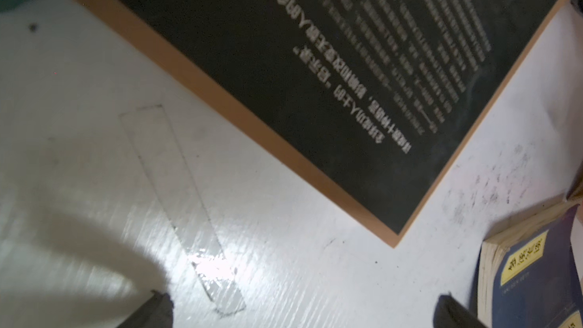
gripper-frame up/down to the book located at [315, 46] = up: 80 mm
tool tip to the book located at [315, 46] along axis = 31 mm
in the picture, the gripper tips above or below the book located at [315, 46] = below
